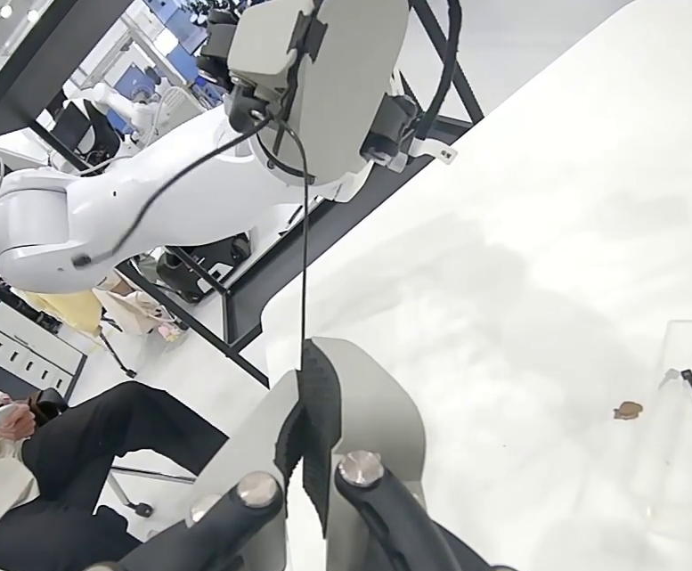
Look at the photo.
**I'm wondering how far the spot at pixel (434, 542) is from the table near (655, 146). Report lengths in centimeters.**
39.6

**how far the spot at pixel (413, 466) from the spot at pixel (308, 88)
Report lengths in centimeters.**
10.0

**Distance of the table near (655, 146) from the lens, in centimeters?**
35.5

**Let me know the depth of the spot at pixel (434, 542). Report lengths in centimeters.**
6.5

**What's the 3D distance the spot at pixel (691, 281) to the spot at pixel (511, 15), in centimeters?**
232.0

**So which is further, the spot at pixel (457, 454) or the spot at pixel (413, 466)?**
spot at pixel (457, 454)

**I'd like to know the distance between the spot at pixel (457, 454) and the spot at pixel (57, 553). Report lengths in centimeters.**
77.5

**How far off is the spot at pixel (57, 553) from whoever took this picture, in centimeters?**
65.7

